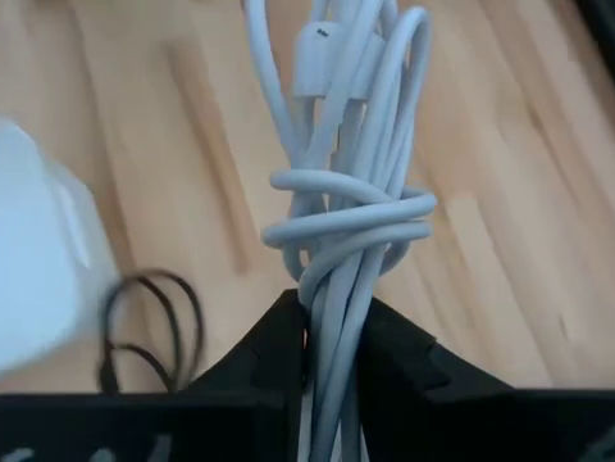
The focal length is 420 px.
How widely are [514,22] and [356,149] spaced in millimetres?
341

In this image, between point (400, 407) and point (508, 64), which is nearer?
point (400, 407)

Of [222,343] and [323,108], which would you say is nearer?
[323,108]

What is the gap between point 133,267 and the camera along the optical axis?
12.06 inches

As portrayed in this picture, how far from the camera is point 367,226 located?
8.7 centimetres

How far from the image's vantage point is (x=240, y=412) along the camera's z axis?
34 mm

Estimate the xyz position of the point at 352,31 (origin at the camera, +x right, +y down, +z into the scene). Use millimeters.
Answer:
(9, -41, 85)

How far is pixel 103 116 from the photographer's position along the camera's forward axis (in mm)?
332

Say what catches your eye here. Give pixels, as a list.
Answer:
- white bundled USB-C cable (349,204)

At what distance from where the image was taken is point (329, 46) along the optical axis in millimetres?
87

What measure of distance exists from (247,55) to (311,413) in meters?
0.320

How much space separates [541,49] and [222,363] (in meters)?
0.383

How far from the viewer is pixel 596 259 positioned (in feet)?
1.013

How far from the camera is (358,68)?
86 mm

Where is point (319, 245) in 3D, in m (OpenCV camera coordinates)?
(0.003, 0.003, 0.092)

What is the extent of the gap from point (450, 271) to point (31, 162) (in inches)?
11.34

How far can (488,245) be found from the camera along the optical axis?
1.018 feet

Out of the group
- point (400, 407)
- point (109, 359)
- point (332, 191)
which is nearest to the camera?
point (400, 407)
